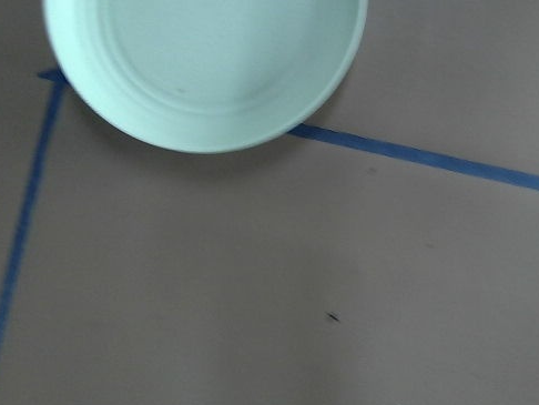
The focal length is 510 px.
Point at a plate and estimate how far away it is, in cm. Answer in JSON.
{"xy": [205, 14], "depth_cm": 38.4}
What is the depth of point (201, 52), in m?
0.381
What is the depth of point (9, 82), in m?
0.399
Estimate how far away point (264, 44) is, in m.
0.379
